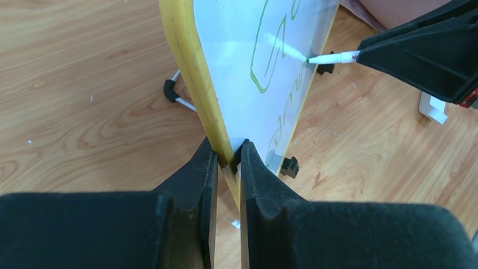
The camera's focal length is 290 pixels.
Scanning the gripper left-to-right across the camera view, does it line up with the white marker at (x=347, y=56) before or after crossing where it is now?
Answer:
after
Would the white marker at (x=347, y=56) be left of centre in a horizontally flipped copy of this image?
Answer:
yes
